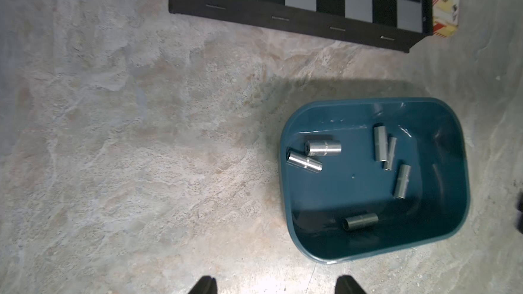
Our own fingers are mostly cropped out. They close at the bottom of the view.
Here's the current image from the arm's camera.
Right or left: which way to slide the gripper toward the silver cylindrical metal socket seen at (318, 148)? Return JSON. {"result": "right"}
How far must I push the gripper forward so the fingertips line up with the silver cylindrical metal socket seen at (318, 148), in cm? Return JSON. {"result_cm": 18.4}
